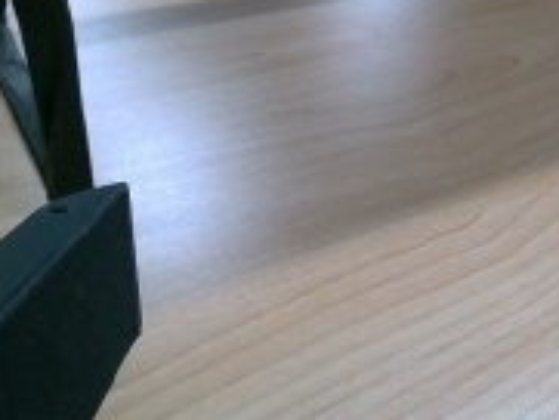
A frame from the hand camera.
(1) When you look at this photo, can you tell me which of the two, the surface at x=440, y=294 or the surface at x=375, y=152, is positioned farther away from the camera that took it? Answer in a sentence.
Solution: From the camera's viewpoint, the farther of the surface at x=440, y=294 and the surface at x=375, y=152 is the surface at x=375, y=152.
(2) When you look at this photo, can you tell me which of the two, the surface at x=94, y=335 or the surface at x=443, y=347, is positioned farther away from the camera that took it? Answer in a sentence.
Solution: From the camera's viewpoint, the farther of the surface at x=94, y=335 and the surface at x=443, y=347 is the surface at x=443, y=347.
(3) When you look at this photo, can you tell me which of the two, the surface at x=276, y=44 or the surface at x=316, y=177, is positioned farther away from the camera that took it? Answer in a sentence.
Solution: From the camera's viewpoint, the farther of the surface at x=276, y=44 and the surface at x=316, y=177 is the surface at x=276, y=44.
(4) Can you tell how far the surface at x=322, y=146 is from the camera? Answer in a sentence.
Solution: The camera sees the surface at x=322, y=146 at a depth of 28.6 centimeters.
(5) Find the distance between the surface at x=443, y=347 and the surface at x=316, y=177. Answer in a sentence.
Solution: The Euclidean distance from the surface at x=443, y=347 to the surface at x=316, y=177 measures 9.6 centimeters.
